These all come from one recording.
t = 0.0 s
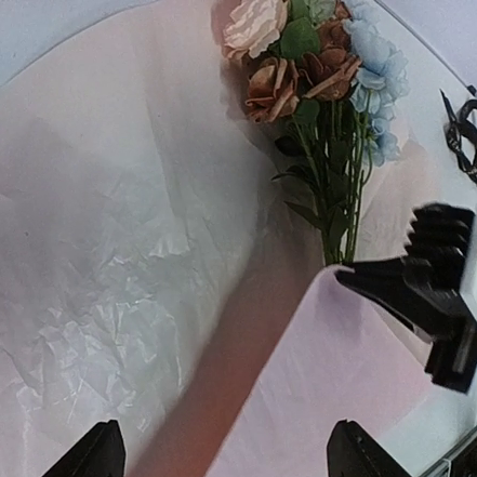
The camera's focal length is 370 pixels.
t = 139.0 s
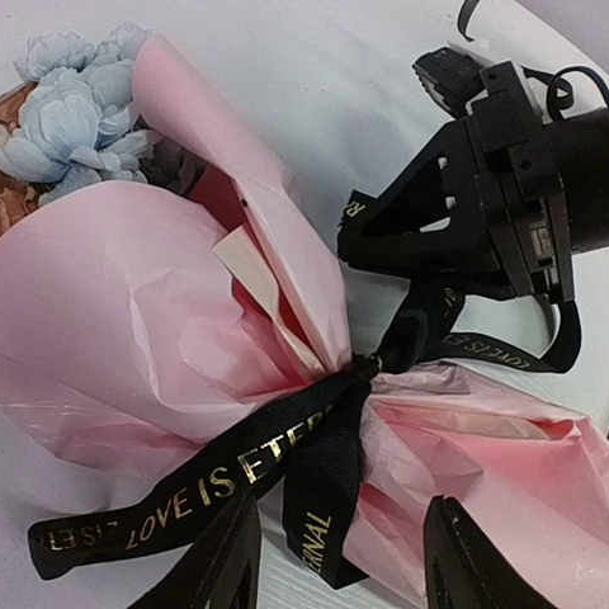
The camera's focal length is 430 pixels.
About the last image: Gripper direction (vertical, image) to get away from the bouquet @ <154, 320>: down.
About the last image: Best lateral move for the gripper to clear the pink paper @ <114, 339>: right.
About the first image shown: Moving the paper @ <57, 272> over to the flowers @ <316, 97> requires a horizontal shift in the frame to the right.
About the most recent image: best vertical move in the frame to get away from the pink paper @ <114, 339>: down
